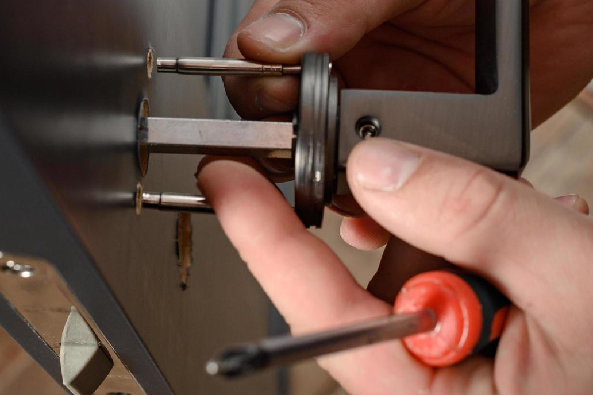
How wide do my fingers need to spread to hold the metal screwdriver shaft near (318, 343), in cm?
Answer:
About 0.6 cm.
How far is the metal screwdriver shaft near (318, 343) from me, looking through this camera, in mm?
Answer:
It's about 275 mm away.
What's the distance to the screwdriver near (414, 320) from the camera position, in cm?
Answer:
The camera is 31.6 cm from the screwdriver near (414, 320).
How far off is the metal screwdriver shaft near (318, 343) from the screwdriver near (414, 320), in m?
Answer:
It's about 0.050 m.
